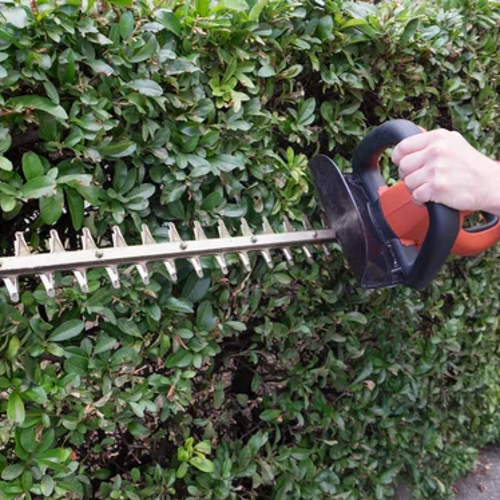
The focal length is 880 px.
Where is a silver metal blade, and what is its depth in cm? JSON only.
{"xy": [98, 257], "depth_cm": 88.8}
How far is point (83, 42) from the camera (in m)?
0.902
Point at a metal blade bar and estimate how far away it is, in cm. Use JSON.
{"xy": [112, 257], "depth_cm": 89.7}
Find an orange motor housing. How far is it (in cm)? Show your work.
Pixel: (419, 222)
Opposite edges: (381, 206), (497, 241)
Size in the image = sqrt((497 - 381)**2 + (241 - 206)**2) = 121 px
Physical size ~ 13.6 cm
Depth = focal length * physical size / size in the image = 880 * 13.6 / 121 = 98.9 cm
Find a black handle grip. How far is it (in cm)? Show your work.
Pixel: (437, 213)
Opposite edges: (372, 130), (435, 276)
Size in the image = sqrt((435 - 372)**2 + (276 - 130)**2) = 159 px
Physical size ~ 17.5 cm
Depth = focal length * physical size / size in the image = 880 * 17.5 / 159 = 96.9 cm
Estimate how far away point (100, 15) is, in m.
0.905
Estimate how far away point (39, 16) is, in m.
0.862
